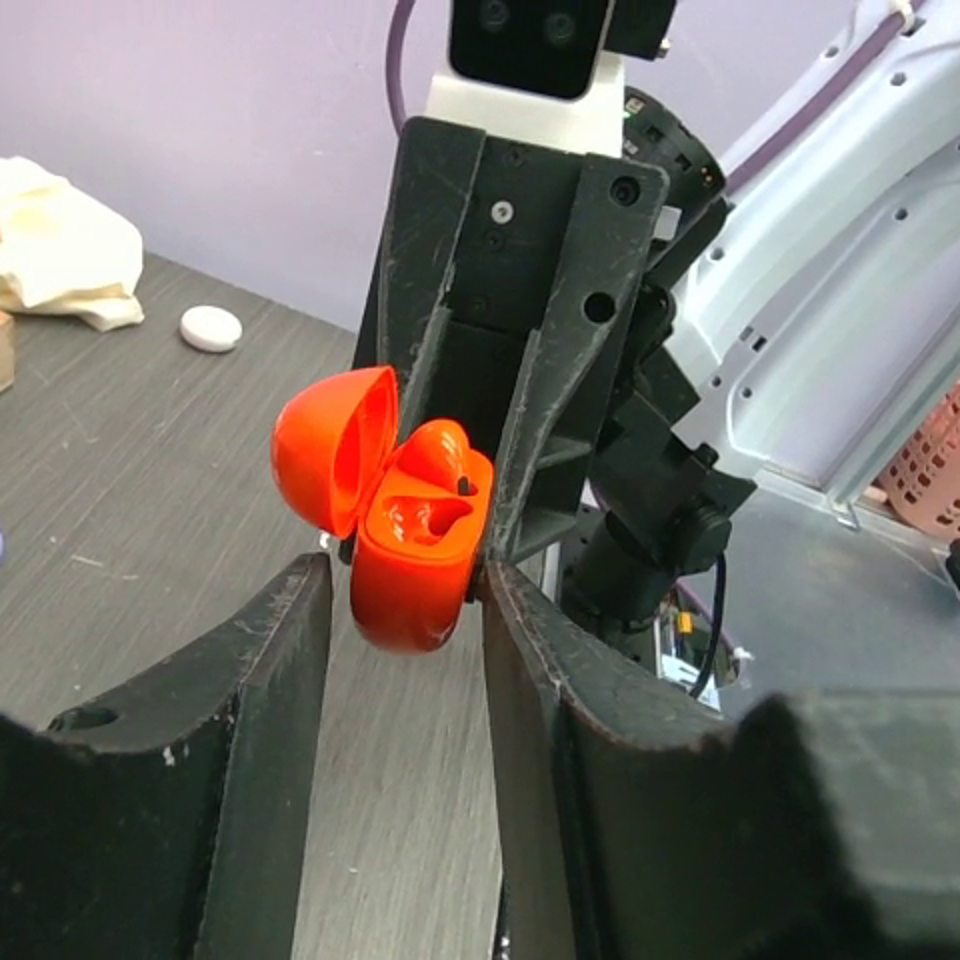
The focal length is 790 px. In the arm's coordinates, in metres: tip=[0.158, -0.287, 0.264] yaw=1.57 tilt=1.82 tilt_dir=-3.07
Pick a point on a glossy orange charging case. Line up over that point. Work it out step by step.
Glossy orange charging case: pixel (411, 501)
Where the gripper would land: (402, 572)
Error right in the picture ≈ -0.002 m
Error up in the picture ≈ 0.005 m
Picture right, in the arm's axes = (cos(yaw), sin(yaw)) = (cos(1.57), sin(1.57)) = (0.001, 1.000)
Picture up, in the arm's axes = (-sin(yaw), cos(yaw)) = (-1.000, 0.001)
Move = error right × picture right + error up × picture up = -0.002 × (0.001, 1.000) + 0.005 × (-1.000, 0.001) = (-0.005, -0.002) m
Goal = tip + move = (0.158, -0.287) + (-0.005, -0.002) = (0.153, -0.289) m
Length of the move = √((-0.005)² + (-0.002)²) = 0.005 m
Already lined up (within 0.02 m)? 0.005 < 0.02, so yes
